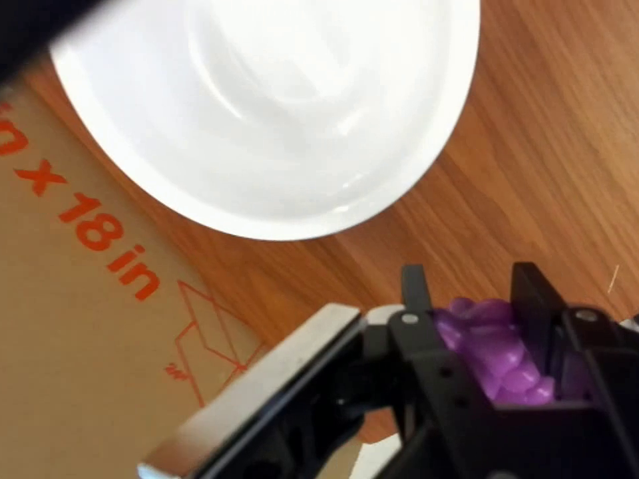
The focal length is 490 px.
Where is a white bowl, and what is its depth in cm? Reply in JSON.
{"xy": [271, 107], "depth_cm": 31.2}
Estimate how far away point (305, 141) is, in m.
0.312
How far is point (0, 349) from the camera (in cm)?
25.9
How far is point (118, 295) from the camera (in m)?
0.324
